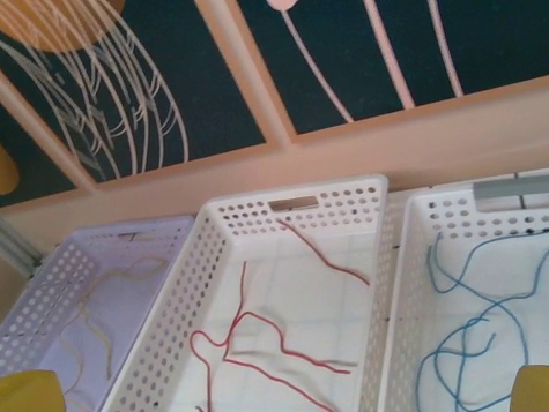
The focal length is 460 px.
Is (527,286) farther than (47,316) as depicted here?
No

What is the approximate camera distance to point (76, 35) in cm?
55.5

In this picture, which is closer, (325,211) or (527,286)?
(527,286)

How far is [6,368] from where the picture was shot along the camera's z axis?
23.92 inches

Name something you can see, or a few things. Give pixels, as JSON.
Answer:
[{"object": "blue cable", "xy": [498, 302]}]

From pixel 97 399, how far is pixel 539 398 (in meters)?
0.580

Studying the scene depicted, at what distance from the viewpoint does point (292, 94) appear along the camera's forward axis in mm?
555

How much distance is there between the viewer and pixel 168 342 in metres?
0.520

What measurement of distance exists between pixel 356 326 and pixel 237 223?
22.8 cm

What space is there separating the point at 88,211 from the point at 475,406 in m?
0.663

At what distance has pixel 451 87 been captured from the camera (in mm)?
510

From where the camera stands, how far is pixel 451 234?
491 millimetres

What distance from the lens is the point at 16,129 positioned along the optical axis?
2.247 ft

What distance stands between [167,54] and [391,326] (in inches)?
15.74

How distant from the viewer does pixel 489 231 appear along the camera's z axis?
0.473 metres

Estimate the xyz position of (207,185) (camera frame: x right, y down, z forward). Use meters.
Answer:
(-0.101, -0.031, 0.689)

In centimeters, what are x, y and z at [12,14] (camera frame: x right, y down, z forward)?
(-31.4, -22.9, 55.1)

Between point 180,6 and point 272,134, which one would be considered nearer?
point 180,6
